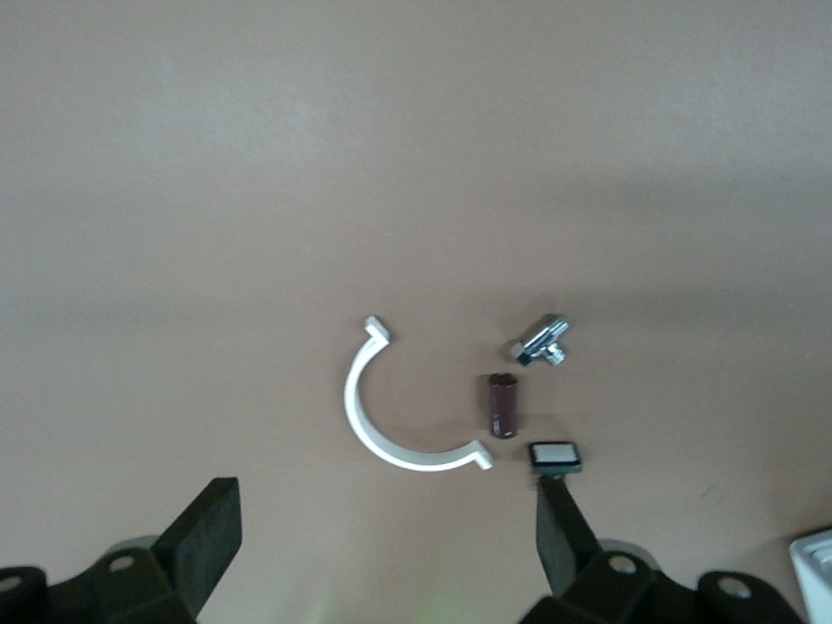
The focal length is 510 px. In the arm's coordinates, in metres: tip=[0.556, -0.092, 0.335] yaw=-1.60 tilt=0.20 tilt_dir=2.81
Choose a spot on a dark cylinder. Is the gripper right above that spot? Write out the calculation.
Dark cylinder: pixel (501, 382)
Where the gripper would land: (429, 284)
Gap right in the picture ≈ 0.069 m
Gap up in the picture ≈ -0.096 m
Picture right, in the arm's axes = (cos(yaw), sin(yaw)) = (cos(-1.60), sin(-1.60)) = (-0.029, -1.000)
Picture up, in the arm's axes = (-sin(yaw), cos(yaw)) = (1.000, -0.029)
Move = gap right × picture right + gap up × picture up = 0.069 × (-0.029, -1.000) + (-0.096) × (1.000, -0.029) = (-0.098, -0.066) m
New position = tip + move = (0.556, -0.092) + (-0.098, -0.066) = (0.458, -0.158) m
Distance to move = √((-0.098)² + (-0.066)²) = 0.118 m
Lined up (within 0.02 m)? 0.118 ≥ 0.02, so no
